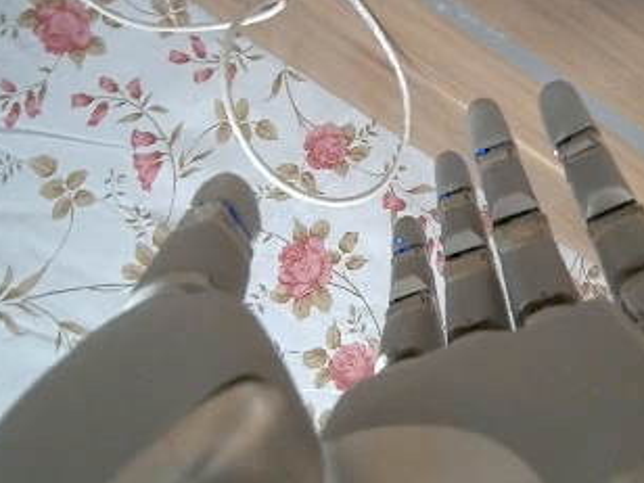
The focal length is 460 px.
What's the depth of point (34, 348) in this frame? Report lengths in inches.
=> The camera is 20.2 in from point (34, 348).
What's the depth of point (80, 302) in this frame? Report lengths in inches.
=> The camera is 20.1 in from point (80, 302).
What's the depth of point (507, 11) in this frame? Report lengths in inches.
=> The camera is 8.2 in from point (507, 11).
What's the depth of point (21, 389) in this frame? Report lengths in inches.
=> The camera is 20.1 in from point (21, 389).
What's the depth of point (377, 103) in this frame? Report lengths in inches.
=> The camera is 17.5 in from point (377, 103).
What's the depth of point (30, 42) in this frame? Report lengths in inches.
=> The camera is 20.8 in from point (30, 42).
